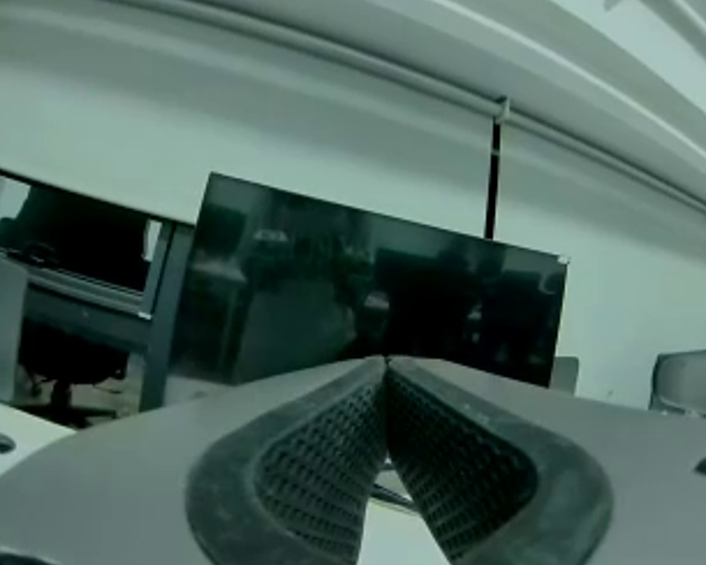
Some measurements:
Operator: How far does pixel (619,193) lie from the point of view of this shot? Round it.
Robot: approx. 47 inches
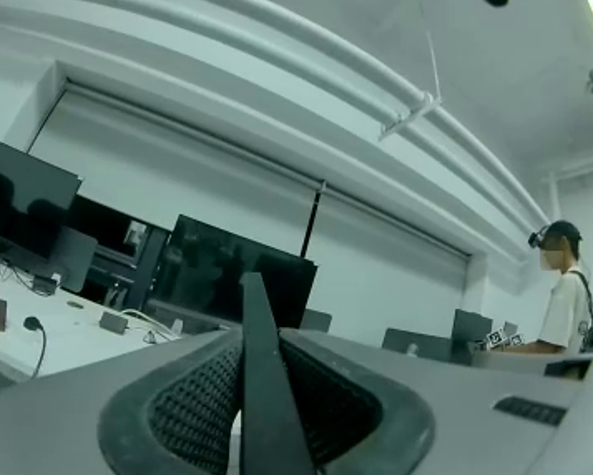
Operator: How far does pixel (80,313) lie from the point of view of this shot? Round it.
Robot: approx. 26 inches
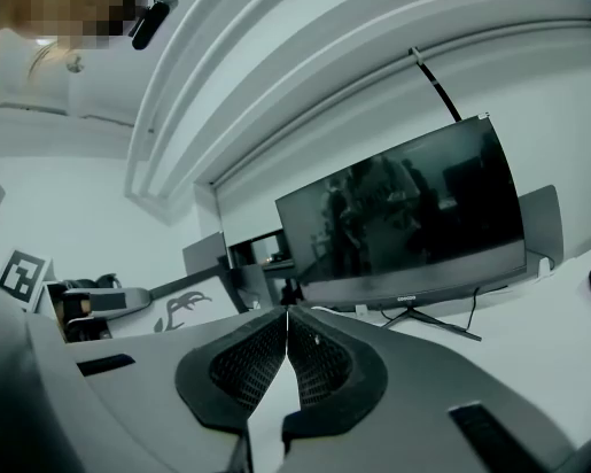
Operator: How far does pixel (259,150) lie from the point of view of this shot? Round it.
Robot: approx. 42 inches
